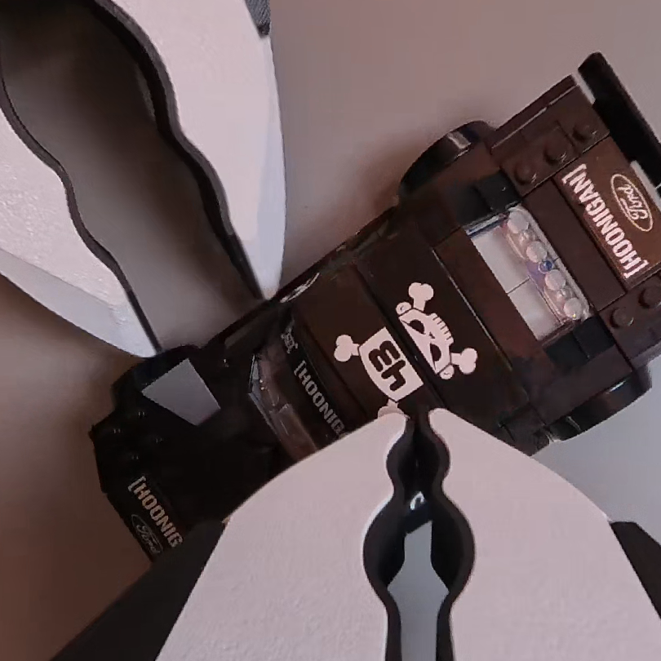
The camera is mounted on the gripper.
Input: Estimate, in the real 3D scene, the distance from the spot at pixel x=499, y=57 to the spot at pixel x=80, y=308.
Output: 12.4 centimetres.
Input: Estimate the distance between the camera and the spot at pixel x=80, y=308.
Output: 15.7 centimetres.
Input: I need the actual distance from the spot at pixel x=109, y=199 to the spot at pixel x=267, y=613, not the on-screen one.
Output: 15.9 centimetres.
Input: In this picture, how far from the camera is the spot at pixel x=267, y=613?
Output: 7.7 centimetres.
